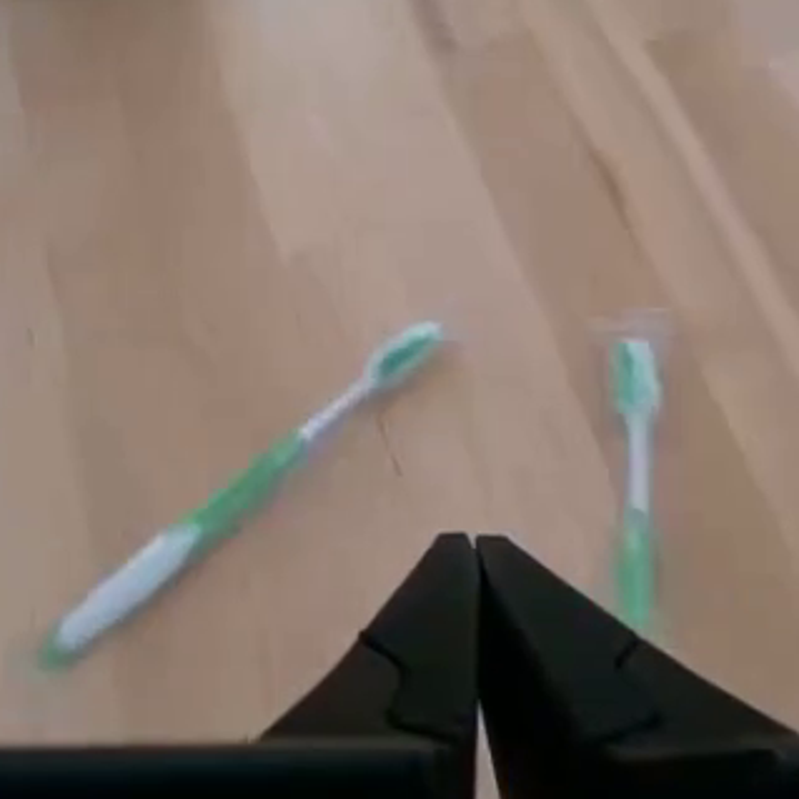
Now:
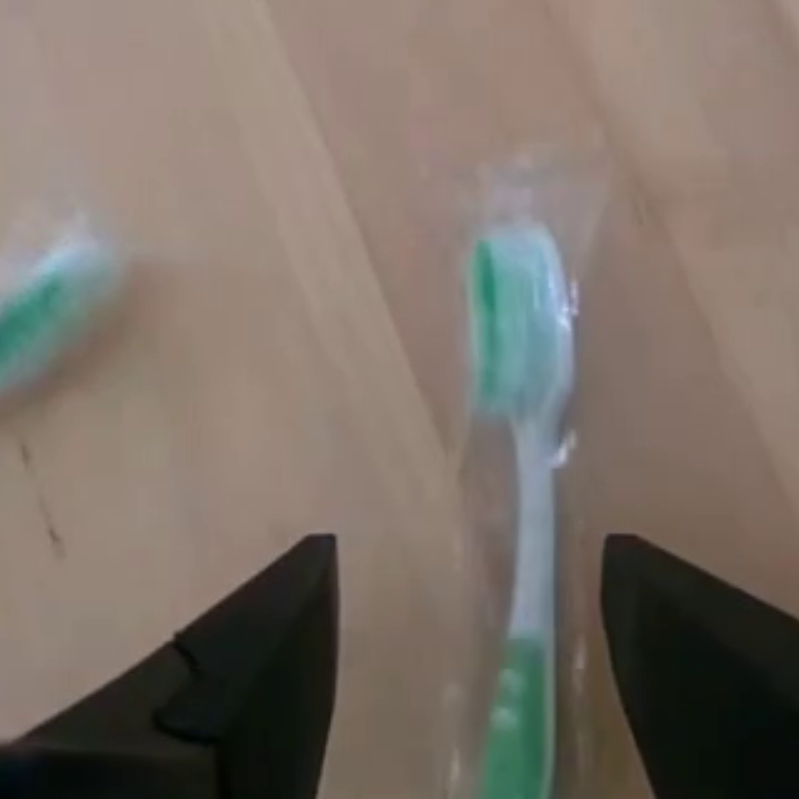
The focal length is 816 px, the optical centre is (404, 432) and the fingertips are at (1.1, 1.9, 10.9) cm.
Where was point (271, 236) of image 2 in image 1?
[515, 334]
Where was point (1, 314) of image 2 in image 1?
[392, 349]
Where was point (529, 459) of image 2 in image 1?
[636, 428]
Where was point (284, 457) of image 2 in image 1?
[520, 434]
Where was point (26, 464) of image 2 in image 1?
[381, 432]
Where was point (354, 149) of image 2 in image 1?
[555, 298]
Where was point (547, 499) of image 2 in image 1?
[644, 447]
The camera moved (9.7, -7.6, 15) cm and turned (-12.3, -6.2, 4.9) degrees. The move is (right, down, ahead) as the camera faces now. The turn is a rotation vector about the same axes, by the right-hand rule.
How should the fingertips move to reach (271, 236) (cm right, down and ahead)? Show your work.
Same point in image 1: (515, 334)
Lens distortion: small
Without the rotation = (515, 334) rotated by (12.3, 6.2, -4.9) degrees = (598, 131)
Shift in x = 598 - 271 = 327 px
Pixels from centre = 598 - 404 = 194 px
Depth = (focal length * move right - pixels from centre * move ahead) / shift = (816 * 9.7 - 194 * 15) / 327 = (7915.2 - 2910) / 327 = 5005.2 / 327 = 15.3 cm
Right of the camera = (x - centre x) * depth / focal length = (271 - 404) * 15.3 / 816 = -2.5 cm
Down from the camera = (y - centre y) * depth / focal length = (236 - 432) * 15.3 / 816 = -3.7 cm
From the fingertips = (right, down, depth) - fingertips = (-2.5, -3.7, 15.3) - (1.1, 1.9, 10.9) = (-3.6, -5.6, 4.4) cm
Would closing now pinch that exact spot? no
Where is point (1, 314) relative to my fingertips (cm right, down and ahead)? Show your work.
Same point in image 1: (392, 349)
Lens distortion: small
Without the rotation = (392, 349) rotated by (12.3, 6.2, -4.9) degrees = (467, 162)
Shift in x = 467 - 1 = 466 px
Pixels from centre = 467 - 404 = 63 px
Depth = (focal length * move right - pixels from centre * move ahead) / shift = (816 * 9.7 - 63 * 15) / 466 = (7915.2 - 945) / 466 = 6970.2 / 466 = 15.0 cm
Right of the camera = (x - centre x) * depth / focal length = (1 - 404) * 15.0 / 816 = -7.4 cm
Down from the camera = (y - centre y) * depth / focal length = (314 - 432) * 15.0 / 816 = -2.2 cm
From the fingertips = (right, down, depth) - fingertips = (-7.4, -2.2, 15.0) - (1.1, 1.9, 10.9) = (-8.5, -4.1, 4.1) cm
Would closing now pinch that exact spot? no
